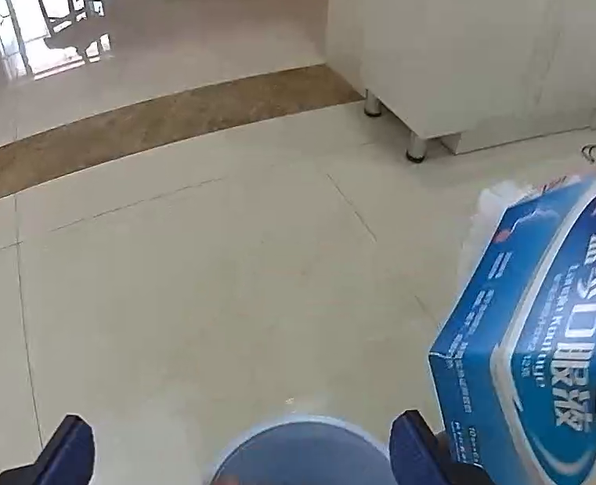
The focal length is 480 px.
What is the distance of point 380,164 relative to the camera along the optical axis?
4.027 feet

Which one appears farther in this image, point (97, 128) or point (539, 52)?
point (97, 128)

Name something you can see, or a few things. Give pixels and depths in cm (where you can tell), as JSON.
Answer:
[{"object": "white cabinet", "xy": [496, 13], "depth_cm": 97.6}, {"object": "box", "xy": [576, 328]}]

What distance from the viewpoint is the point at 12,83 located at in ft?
5.017

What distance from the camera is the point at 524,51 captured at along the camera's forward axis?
1.100m

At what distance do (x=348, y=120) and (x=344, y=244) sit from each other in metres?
0.483

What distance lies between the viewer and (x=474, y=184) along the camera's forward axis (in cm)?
120.3

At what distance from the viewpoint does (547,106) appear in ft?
4.290

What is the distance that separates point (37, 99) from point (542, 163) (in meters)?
1.630

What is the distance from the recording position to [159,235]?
102.1 centimetres

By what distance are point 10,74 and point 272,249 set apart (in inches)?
54.74

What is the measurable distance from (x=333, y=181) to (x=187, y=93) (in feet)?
1.922

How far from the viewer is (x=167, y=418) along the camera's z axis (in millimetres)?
747

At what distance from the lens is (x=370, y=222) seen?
3.544ft

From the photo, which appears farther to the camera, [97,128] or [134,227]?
[97,128]

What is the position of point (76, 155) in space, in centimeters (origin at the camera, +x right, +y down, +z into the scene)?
(-59.8, -25.2, 121.3)

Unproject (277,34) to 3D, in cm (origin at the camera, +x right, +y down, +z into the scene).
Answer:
(-6.1, -80.7, 175.3)
